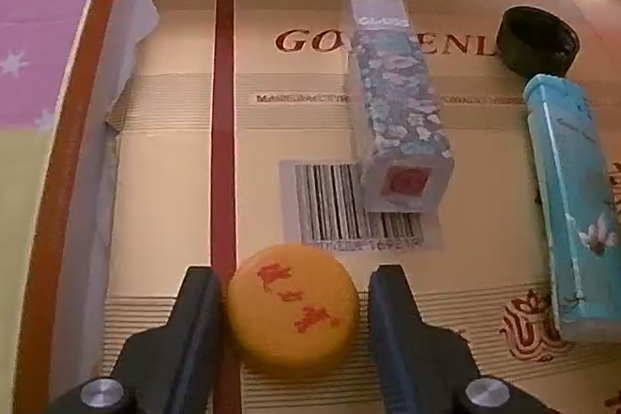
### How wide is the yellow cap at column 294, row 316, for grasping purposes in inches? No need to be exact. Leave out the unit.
1

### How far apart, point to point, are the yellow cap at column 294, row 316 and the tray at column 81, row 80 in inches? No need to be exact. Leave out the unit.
3

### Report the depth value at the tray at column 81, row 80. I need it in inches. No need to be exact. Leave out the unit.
6

